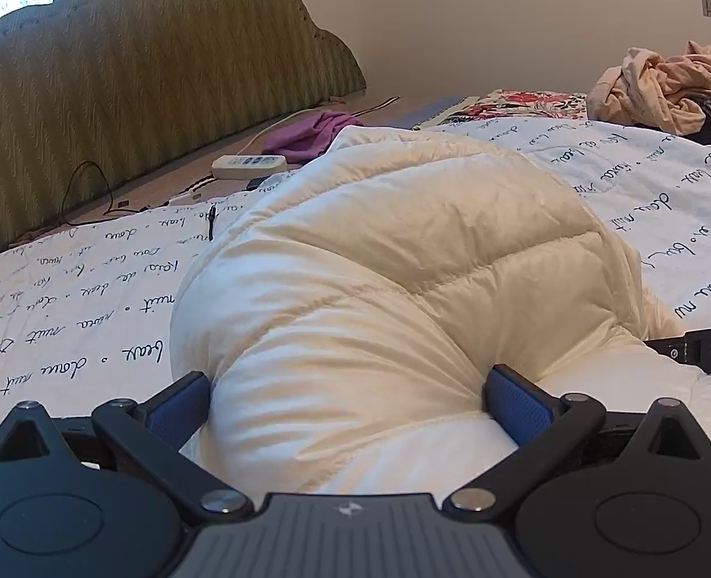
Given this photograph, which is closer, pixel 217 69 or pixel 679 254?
pixel 679 254

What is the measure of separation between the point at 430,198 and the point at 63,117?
1.044 metres

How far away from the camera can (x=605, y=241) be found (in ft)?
0.537

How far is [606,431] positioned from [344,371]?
7.2cm

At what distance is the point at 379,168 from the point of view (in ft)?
0.542

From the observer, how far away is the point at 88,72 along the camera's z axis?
82.2 cm

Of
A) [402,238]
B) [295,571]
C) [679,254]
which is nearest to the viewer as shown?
[295,571]

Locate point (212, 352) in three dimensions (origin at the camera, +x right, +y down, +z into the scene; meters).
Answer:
(-0.047, 0.021, 0.136)

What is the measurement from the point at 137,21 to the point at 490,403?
125.8cm

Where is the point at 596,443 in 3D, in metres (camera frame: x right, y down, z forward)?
(0.056, 0.037, 0.085)

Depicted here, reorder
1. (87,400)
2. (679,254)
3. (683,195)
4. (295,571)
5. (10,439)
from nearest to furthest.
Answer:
(295,571), (10,439), (87,400), (679,254), (683,195)

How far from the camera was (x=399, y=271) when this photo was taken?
0.143 metres

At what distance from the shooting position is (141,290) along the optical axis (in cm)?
37.2

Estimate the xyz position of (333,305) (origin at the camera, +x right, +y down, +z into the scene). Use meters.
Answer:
(-0.007, 0.005, 0.132)

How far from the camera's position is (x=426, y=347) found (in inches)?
5.10

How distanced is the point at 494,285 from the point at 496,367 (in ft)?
0.103

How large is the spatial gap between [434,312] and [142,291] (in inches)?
12.62

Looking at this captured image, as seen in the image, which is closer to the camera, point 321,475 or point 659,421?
point 659,421

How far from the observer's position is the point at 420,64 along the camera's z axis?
71.66 inches

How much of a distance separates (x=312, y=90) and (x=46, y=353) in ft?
5.216

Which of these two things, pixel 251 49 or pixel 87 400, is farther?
pixel 251 49

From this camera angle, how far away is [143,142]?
3.361 feet

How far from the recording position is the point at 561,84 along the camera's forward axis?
5.148ft
